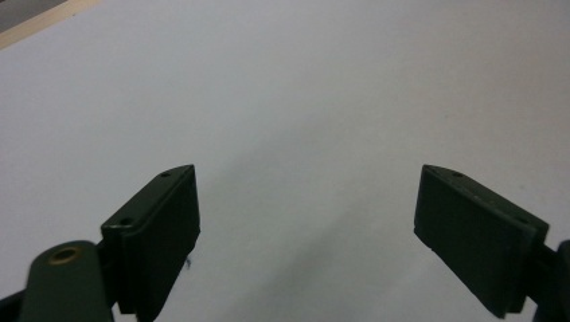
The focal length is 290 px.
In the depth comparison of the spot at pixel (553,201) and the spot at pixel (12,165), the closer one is the spot at pixel (553,201).
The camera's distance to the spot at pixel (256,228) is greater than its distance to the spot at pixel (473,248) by 0.09 metres.
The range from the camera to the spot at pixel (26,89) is 0.26 metres.
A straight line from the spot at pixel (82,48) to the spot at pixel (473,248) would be 0.35 metres long.
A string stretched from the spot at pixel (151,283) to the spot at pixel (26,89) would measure 0.30 metres.
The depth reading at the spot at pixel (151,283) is 0.07 metres.
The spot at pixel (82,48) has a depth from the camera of 0.28 metres.
